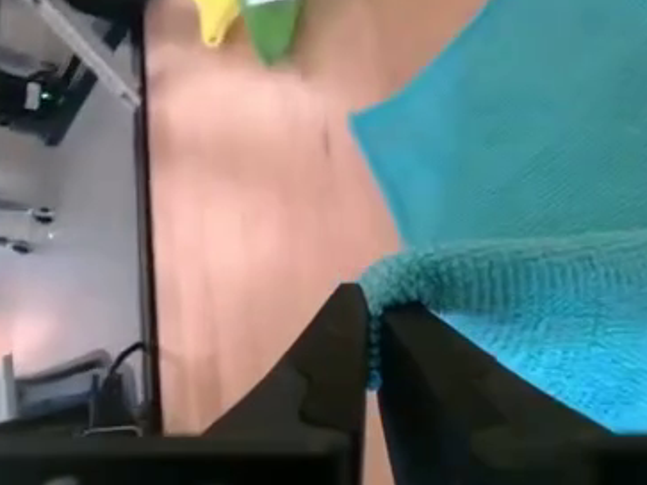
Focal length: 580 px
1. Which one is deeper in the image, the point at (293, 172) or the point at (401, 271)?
The point at (293, 172), I'd say.
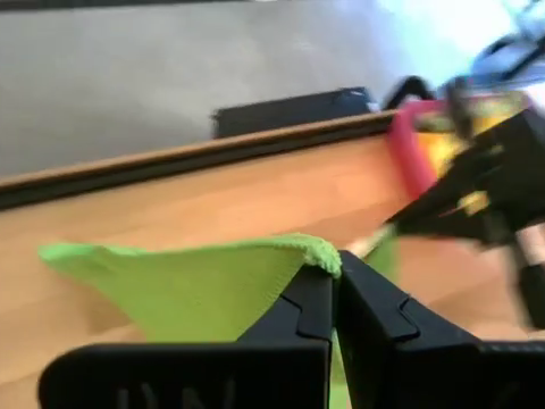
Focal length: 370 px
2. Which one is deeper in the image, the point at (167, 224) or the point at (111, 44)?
The point at (111, 44), I'd say.
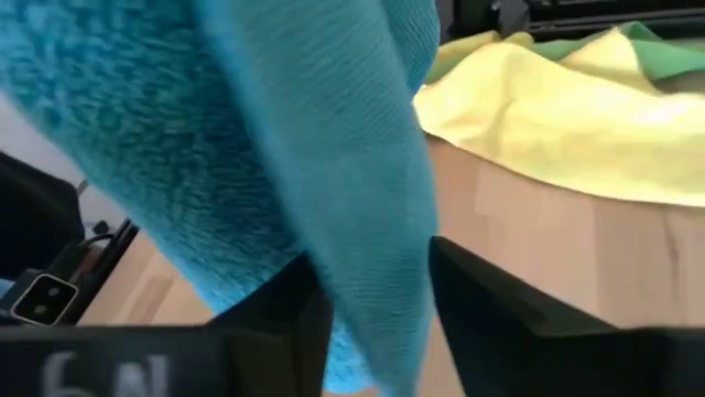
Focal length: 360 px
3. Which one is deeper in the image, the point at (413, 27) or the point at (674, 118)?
The point at (674, 118), I'd say.
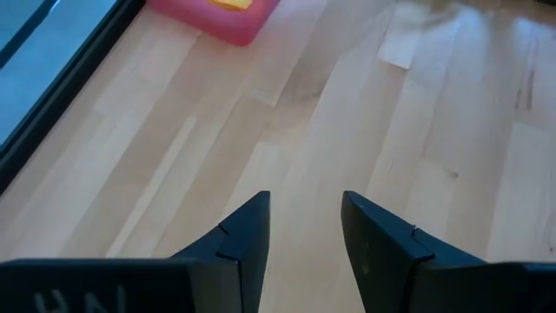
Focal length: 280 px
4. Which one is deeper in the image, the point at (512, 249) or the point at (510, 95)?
The point at (510, 95), I'd say.
